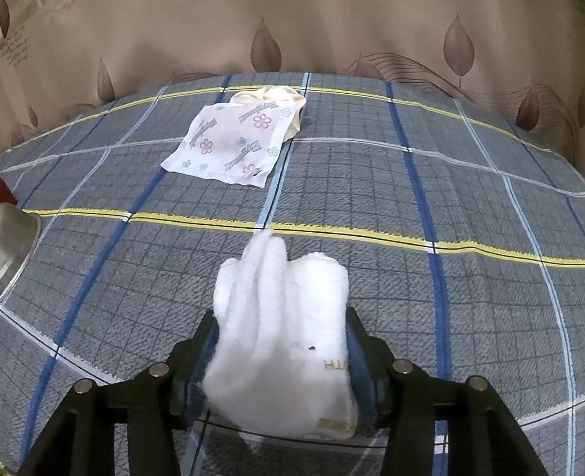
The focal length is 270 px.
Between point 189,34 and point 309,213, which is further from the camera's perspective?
point 189,34

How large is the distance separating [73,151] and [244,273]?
343 millimetres

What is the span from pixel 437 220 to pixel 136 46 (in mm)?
444

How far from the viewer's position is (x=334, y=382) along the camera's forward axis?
0.08 metres

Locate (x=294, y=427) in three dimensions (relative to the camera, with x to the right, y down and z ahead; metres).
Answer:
(0.001, 0.061, 0.072)

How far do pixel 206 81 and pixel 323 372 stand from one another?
1.219 ft

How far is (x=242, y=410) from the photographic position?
0.07m

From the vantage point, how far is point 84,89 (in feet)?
1.07

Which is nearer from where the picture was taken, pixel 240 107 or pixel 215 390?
pixel 215 390

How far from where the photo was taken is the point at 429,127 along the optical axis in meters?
0.24

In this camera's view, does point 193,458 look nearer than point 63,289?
Yes

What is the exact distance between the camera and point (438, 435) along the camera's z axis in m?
0.08

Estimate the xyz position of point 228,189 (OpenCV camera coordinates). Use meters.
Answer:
(-0.045, -0.035, 0.186)

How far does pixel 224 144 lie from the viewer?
20.5 cm

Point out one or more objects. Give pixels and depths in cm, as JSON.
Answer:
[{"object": "grey checked bedsheet", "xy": [457, 221], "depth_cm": 16.0}]

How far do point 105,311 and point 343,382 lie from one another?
0.426ft

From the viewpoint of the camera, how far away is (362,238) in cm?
15.1

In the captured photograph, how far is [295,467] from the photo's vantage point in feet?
0.25
